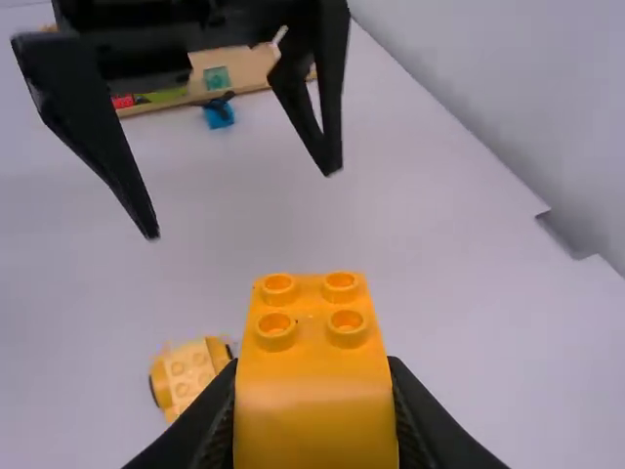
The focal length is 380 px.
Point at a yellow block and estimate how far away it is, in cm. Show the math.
Position in the image: (315, 409)
Edges: (237, 370), (389, 370)
Size in pixels = 389 - 237 = 152 px
True size ≈ 3.1 cm
Depth = focal length × true size / size in pixels = 380 × 3.1 / 152 = 7.8 cm
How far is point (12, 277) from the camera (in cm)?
34.1
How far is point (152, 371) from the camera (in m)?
0.270
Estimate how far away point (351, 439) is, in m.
0.073
